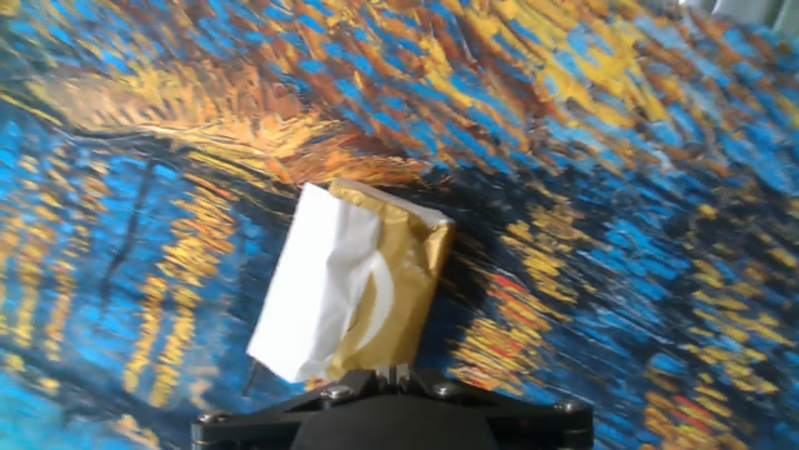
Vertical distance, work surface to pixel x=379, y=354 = 2.0 inches
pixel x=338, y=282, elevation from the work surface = 2.9 inches
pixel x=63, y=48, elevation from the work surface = 0.0 inches
